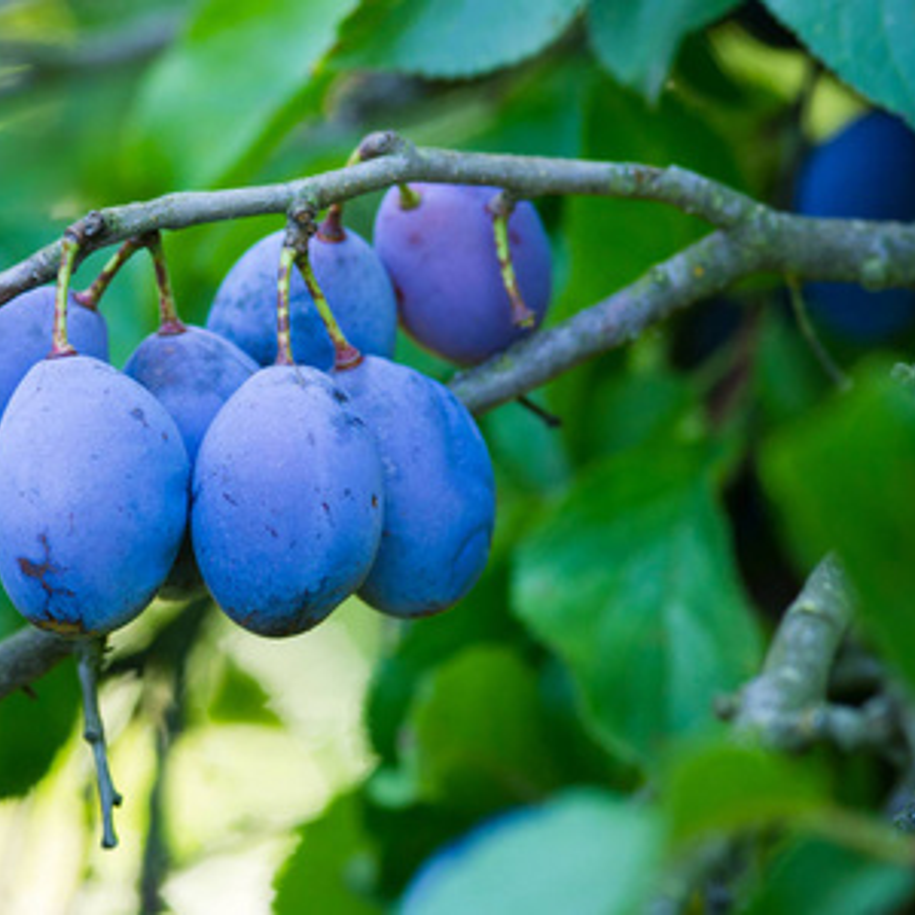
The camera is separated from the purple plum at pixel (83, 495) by 31cm.
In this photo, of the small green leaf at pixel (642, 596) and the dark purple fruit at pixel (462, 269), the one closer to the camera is the dark purple fruit.
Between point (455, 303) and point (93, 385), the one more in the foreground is point (93, 385).
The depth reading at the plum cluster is 32cm.
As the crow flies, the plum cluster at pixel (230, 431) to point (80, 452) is 2cm.
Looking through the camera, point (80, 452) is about 31cm away.
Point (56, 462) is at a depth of 31cm.
